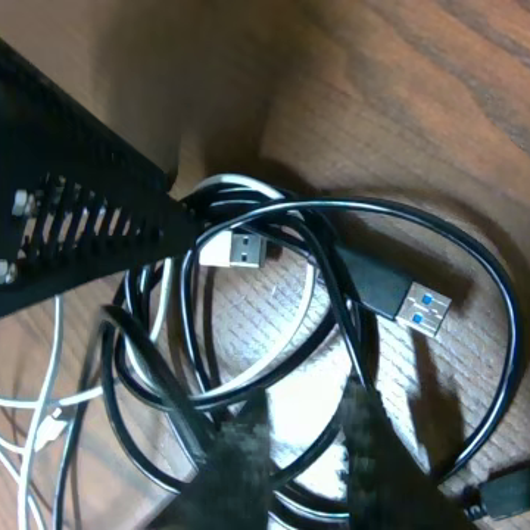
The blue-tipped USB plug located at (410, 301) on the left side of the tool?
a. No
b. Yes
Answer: a
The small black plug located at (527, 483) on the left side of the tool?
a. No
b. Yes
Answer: a
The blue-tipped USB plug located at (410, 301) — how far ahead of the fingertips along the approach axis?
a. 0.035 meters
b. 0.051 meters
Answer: b
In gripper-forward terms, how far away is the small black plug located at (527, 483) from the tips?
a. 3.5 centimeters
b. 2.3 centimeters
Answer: b
